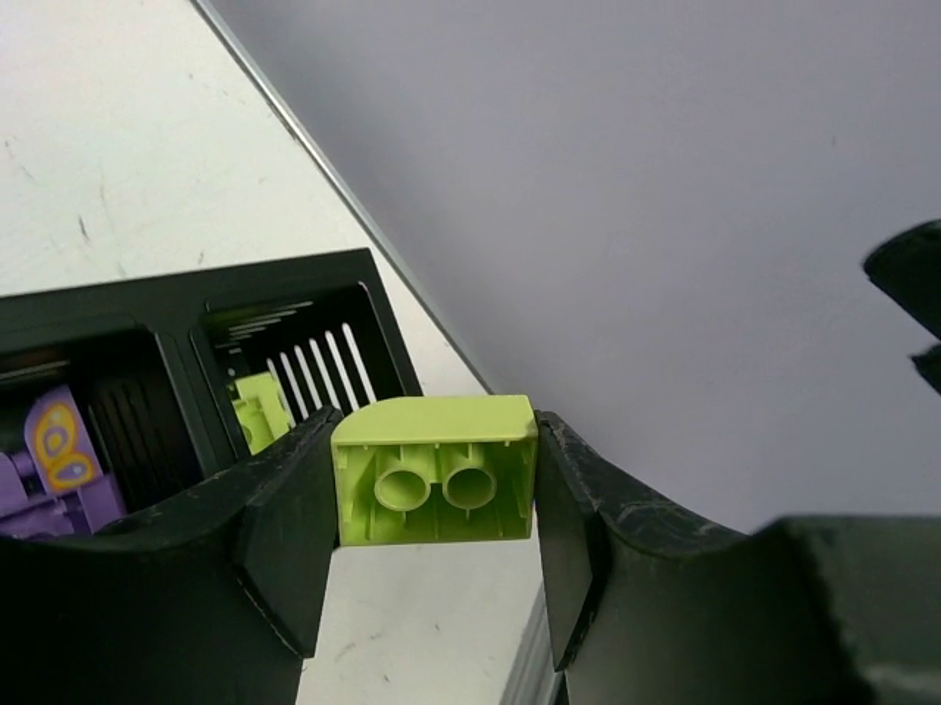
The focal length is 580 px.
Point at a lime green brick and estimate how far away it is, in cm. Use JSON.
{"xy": [433, 469], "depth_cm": 13.6}
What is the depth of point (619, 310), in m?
0.465
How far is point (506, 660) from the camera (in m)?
0.435
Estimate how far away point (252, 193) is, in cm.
37.2
